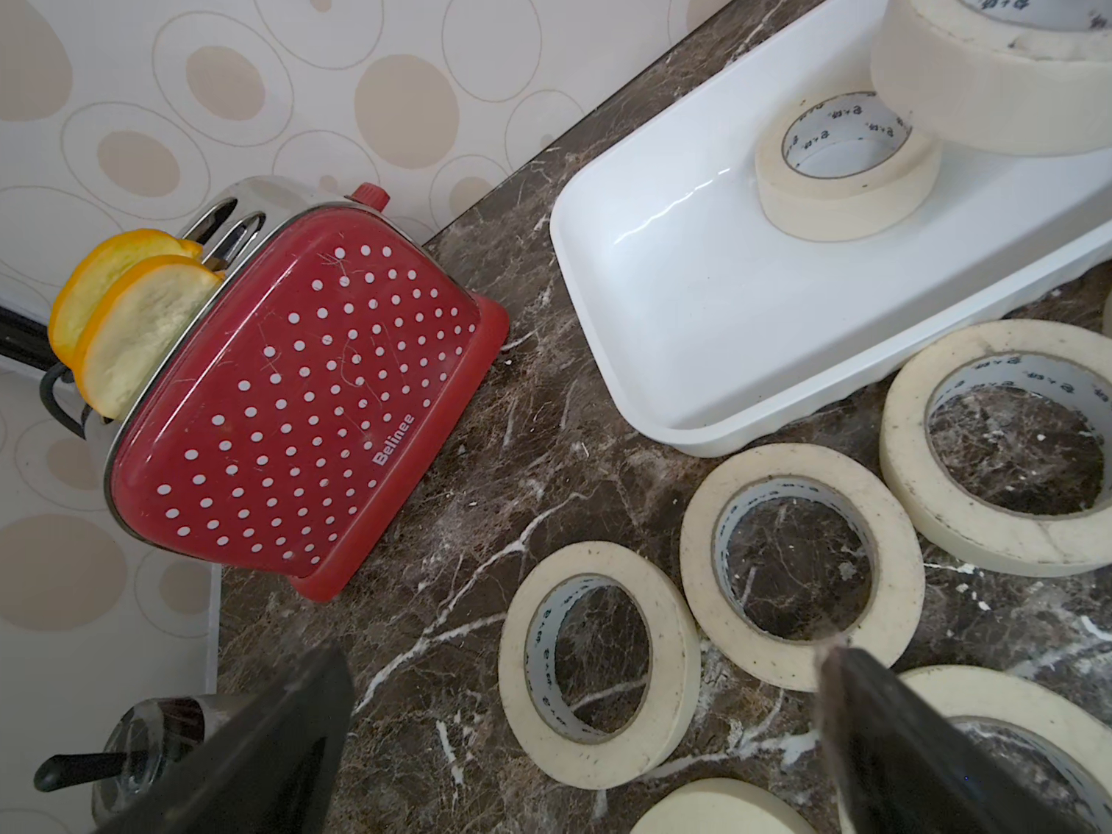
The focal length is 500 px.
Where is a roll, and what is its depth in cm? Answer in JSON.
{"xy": [1053, 360], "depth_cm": 24.3}
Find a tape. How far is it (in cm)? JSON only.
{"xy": [587, 758], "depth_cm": 25.7}
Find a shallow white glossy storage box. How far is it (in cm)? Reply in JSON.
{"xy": [744, 323], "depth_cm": 35.9}
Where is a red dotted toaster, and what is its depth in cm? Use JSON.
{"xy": [278, 440], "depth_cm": 32.6}
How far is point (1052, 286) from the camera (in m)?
0.265
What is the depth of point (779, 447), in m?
0.280
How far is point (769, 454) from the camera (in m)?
0.281
